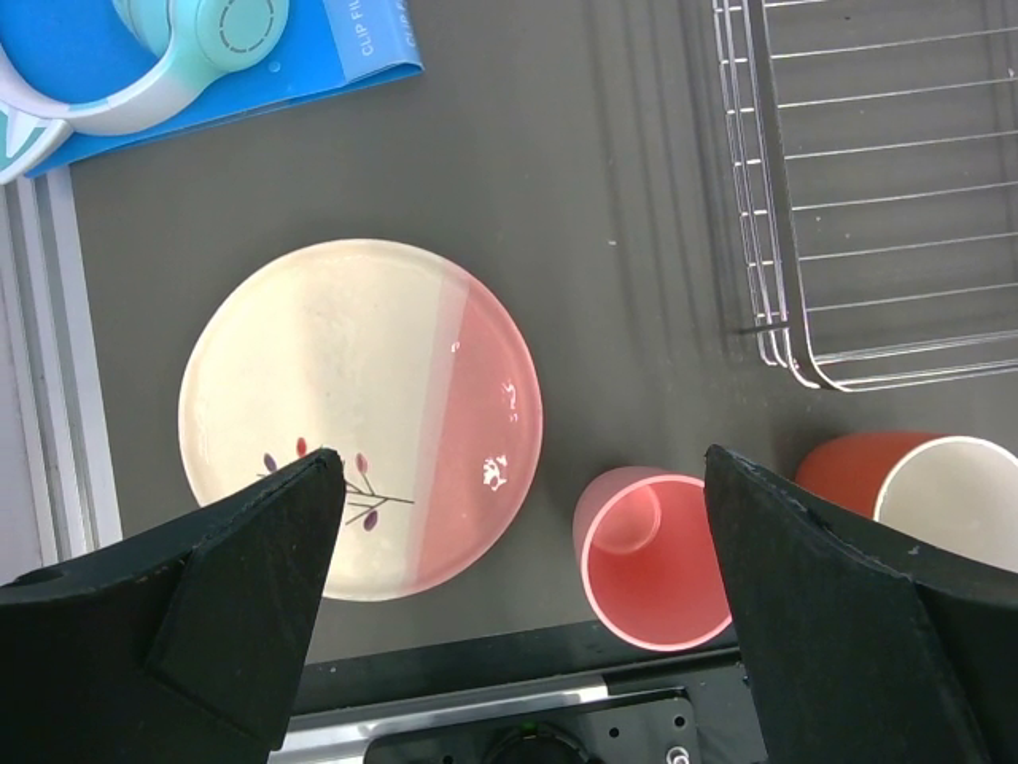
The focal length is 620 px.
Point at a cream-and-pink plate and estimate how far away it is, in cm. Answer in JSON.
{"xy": [369, 350], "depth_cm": 36.5}
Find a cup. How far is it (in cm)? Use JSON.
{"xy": [641, 532], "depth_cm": 37.2}
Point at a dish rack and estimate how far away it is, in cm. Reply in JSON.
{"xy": [870, 110], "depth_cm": 38.2}
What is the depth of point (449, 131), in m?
0.37
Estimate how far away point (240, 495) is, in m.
0.11
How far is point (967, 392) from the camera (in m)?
0.39
